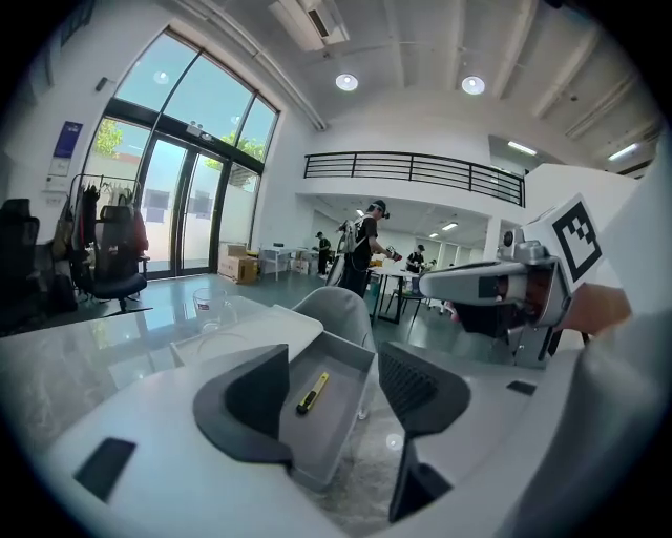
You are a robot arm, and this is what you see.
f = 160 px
the knife near 312,393 depth (from camera): 0.7ft
the spot at 423,166-the spot at 339,157 closer to camera: The spot at 423,166
the spot at 412,185 vs the spot at 207,186 depth delta: 3.2ft
the spot at 432,282 z-depth: 0.5ft
depth at the spot at 450,277: 0.4ft
distance camera to the spot at 454,179: 9.8ft
